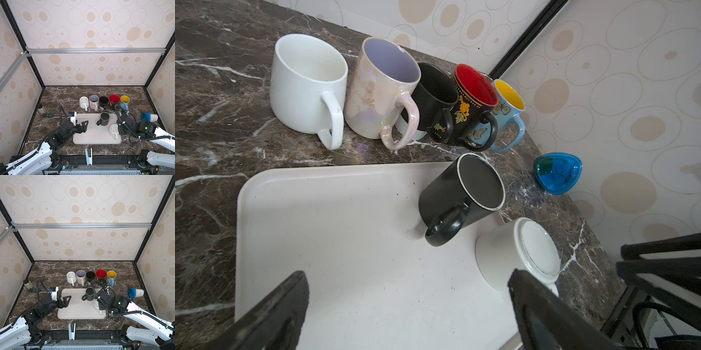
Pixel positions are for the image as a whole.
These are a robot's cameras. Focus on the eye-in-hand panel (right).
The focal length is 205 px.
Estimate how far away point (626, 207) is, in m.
0.542
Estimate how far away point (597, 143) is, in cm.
58.3
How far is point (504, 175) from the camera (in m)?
0.479
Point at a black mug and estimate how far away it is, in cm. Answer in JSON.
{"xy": [465, 190], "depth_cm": 24.2}
